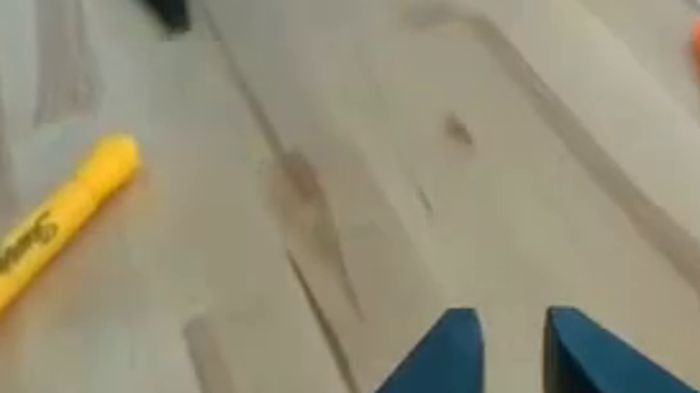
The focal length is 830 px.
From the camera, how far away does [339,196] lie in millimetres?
328

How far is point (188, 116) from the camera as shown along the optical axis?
14.54 inches

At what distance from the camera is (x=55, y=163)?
0.359 m

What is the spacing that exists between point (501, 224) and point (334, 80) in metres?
0.110

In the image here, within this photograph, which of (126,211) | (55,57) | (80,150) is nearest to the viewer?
(126,211)

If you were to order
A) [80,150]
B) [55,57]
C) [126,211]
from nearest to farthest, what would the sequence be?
[126,211]
[80,150]
[55,57]

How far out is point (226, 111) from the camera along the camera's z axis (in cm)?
36.9

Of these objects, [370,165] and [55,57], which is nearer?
[370,165]

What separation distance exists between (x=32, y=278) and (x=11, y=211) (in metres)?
0.043

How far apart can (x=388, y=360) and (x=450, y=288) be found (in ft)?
0.117

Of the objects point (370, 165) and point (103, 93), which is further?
point (103, 93)

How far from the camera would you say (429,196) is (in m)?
0.323

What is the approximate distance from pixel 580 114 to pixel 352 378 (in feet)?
0.499

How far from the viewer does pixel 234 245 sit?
318mm

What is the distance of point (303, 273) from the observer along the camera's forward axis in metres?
0.305

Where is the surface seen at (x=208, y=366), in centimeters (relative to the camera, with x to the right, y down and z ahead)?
(-4.6, 5.6, 28.3)

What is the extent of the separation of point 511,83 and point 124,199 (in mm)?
168

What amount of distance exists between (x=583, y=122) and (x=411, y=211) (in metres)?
0.085

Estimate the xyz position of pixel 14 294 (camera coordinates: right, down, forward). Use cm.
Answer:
(-11.6, 3.4, 30.6)

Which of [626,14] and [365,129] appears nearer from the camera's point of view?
[365,129]

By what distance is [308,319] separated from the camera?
0.955 ft

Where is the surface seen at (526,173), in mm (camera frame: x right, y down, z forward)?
(70, -9, 325)

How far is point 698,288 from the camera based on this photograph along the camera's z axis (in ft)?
0.916
